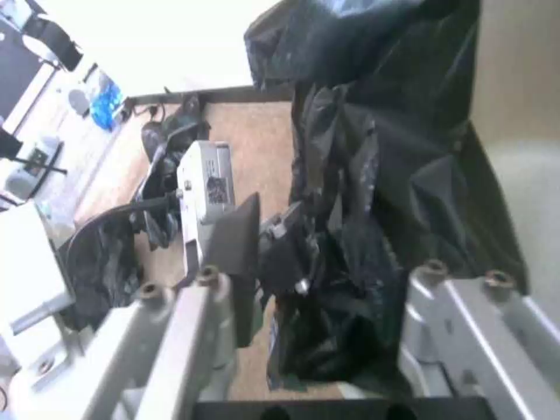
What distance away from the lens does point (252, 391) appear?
54.4cm

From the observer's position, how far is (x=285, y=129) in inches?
31.34

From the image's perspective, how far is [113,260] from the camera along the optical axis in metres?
0.871

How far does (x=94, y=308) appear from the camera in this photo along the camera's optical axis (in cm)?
83.3

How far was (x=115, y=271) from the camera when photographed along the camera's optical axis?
85.7 centimetres

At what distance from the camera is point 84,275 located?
0.842 meters

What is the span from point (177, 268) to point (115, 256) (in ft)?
0.700

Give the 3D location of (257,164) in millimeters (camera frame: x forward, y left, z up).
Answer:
(810, 62, 98)

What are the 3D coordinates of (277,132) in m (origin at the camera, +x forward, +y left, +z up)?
(0.813, 0.003, 0.166)

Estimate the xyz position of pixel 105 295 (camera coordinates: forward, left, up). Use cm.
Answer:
(84.5, 52.0, -19.2)

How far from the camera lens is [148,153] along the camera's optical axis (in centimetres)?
112.2

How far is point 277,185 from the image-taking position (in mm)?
732

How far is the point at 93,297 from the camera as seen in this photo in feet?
2.744
